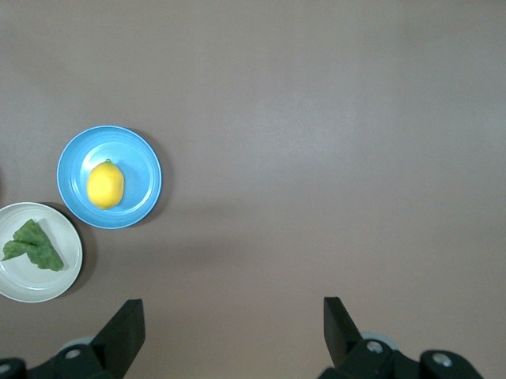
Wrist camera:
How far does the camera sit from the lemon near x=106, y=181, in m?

0.545 m

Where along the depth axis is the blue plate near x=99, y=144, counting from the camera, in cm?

59.1 cm

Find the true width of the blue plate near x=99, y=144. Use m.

0.196 m

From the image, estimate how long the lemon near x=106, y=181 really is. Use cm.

8.7 cm

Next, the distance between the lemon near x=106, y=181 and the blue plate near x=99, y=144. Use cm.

9.4 cm

